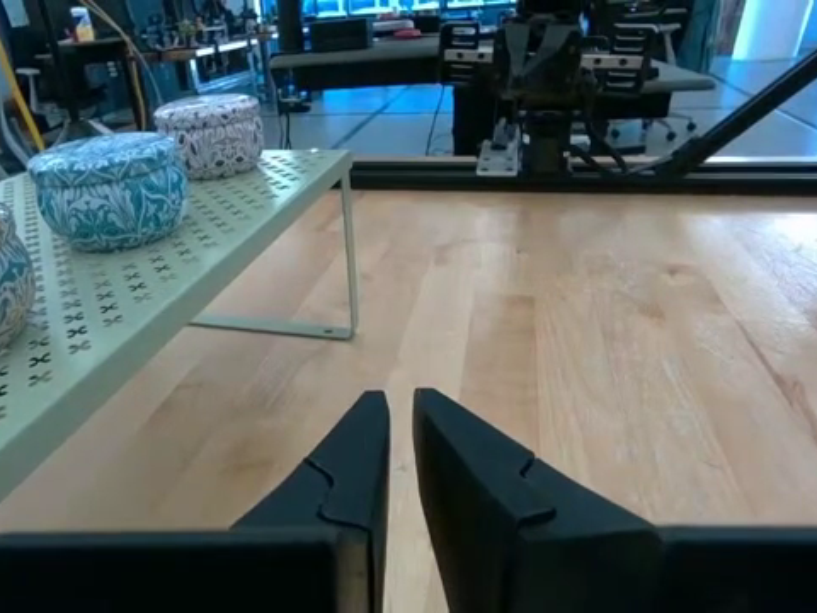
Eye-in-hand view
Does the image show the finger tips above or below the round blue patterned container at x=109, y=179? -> below
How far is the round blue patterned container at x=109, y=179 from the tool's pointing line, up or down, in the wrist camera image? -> 3.1 cm up
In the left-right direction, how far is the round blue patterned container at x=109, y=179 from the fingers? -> 10.1 cm left
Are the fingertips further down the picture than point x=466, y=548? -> no
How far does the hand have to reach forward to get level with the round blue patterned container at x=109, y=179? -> 12.0 cm
